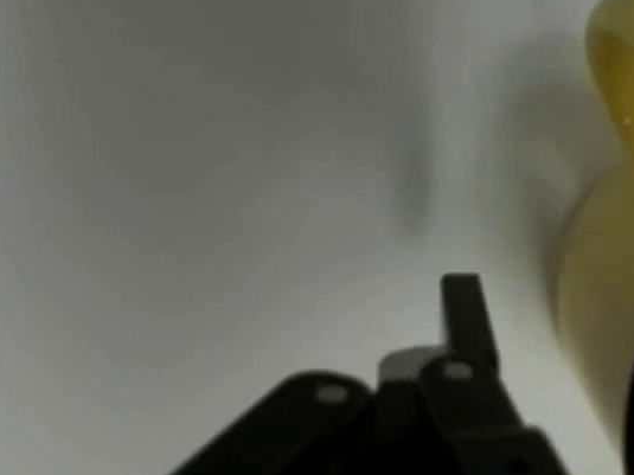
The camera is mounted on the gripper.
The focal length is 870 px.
1. How far does the wall at pixel column 621, row 296 lie from the point of view of this shot in cm?
16.4 cm
2. Less than 50 cm from the camera: is that where point column 435, row 205 is? (Y/N)
Y
3. What is the distance between point column 72, row 326 and the wall at pixel column 621, row 296, measured point to point in cm?
13.3 cm
4. Would you say point column 505, row 58 lies more than 34 cm from where the camera is? (Y/N)
N
